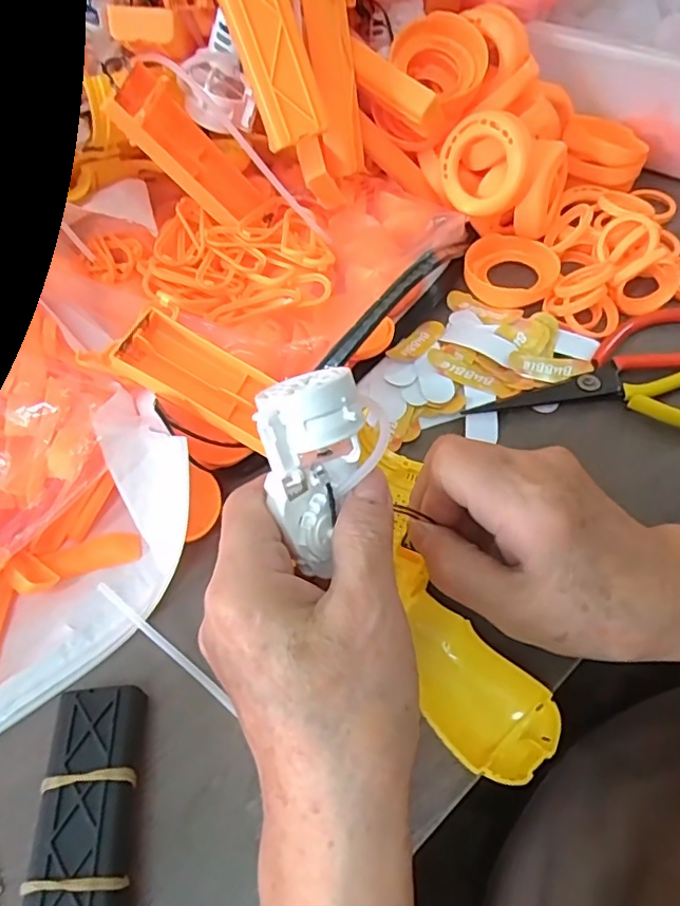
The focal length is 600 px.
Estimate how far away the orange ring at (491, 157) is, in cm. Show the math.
Edges: (486, 110), (486, 218)
Physical span ~ 6.6 cm
Apparent span = 218 - 110 = 108 px
Distance = focal length * physical span / apparent span = 600 * 6.6 / 108 = 36.7 cm
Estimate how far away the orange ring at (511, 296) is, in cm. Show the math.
Edges: (463, 271), (560, 271)
Physical span ~ 6.3 cm
Apparent span = 560 - 463 = 97 px
Distance = focal length * physical span / apparent span = 600 * 6.3 / 97 = 39.0 cm
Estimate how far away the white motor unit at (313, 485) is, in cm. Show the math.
Edges: (300, 375), (328, 580)
Physical span ~ 7.6 cm
Apparent span = sqrt((328 - 300)**2 + (580 - 375)**2) = 207 px
Distance = focal length * physical span / apparent span = 600 * 7.6 / 207 = 22.0 cm
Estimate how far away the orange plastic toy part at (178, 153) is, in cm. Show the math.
Edges: (124, 79), (245, 217)
Physical span ~ 10.6 cm
Apparent span = sqrt((245 - 124)**2 + (217 - 79)**2) = 184 px
Distance = focal length * physical span / apparent span = 600 * 10.6 / 184 = 34.6 cm
